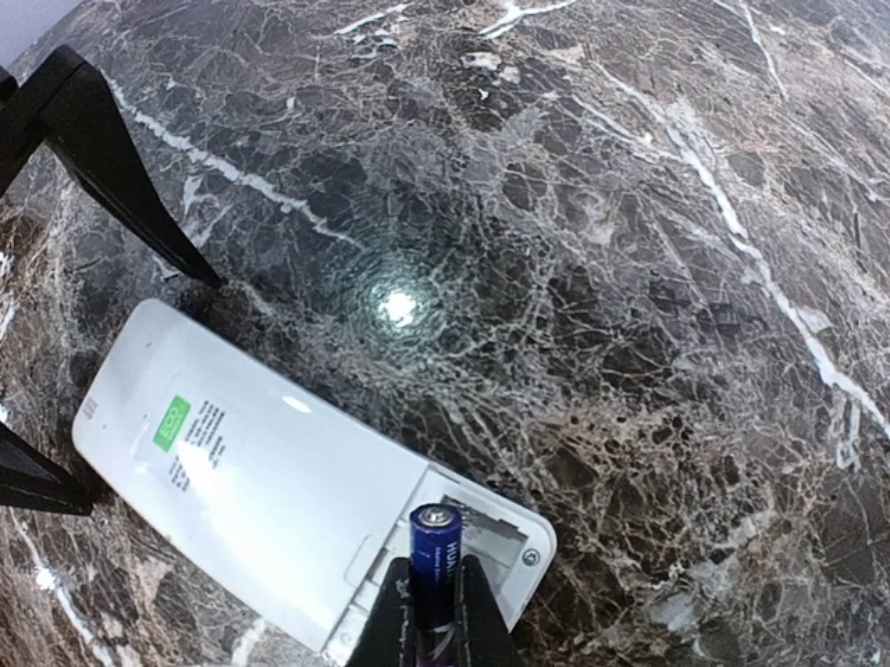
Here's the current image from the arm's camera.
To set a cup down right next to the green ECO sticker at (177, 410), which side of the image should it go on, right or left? Left
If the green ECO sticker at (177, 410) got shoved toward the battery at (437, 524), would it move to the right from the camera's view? Yes
